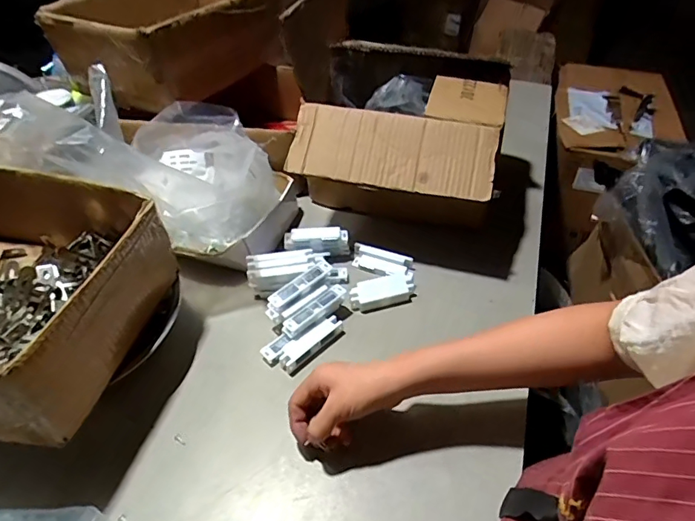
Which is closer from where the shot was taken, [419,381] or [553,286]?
[419,381]

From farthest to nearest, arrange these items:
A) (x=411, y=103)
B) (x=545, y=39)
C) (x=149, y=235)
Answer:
(x=545, y=39), (x=411, y=103), (x=149, y=235)

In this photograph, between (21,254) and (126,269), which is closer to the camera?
(126,269)

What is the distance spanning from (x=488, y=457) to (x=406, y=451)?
90mm

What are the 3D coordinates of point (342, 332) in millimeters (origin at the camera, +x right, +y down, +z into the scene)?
(-6, 97, 654)

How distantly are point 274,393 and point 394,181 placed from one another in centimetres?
31.6

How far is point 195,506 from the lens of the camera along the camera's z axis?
51.0 cm

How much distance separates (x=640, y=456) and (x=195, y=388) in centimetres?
49.6

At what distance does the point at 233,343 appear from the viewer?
63.9cm

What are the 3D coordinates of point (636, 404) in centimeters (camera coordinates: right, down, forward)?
(18.0, 9.0, 28.9)

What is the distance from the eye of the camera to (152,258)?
57.0cm

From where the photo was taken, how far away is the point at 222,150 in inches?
27.98

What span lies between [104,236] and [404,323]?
15.87 inches

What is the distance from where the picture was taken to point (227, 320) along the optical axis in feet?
2.19

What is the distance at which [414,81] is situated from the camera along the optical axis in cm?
72.4

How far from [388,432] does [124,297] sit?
1.054 ft

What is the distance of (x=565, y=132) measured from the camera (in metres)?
1.17

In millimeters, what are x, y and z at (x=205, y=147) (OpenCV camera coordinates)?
(-203, -162, 713)

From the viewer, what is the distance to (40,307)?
0.56 m

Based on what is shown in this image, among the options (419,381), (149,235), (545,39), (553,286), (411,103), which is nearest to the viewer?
(419,381)

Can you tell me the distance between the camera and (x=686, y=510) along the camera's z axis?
0.21 m

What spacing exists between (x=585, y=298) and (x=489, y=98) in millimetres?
688

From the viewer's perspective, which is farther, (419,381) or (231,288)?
(231,288)
